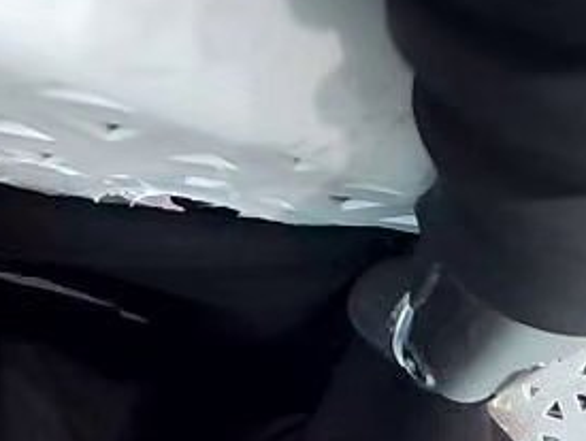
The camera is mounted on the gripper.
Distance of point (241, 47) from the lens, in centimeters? Somewhere near 6.2 cm.
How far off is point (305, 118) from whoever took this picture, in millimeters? The depth is 68 mm.
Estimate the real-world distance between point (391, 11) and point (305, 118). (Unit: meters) approx 0.014 m
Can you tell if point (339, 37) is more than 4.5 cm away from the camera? Yes
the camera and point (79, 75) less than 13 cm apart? Yes
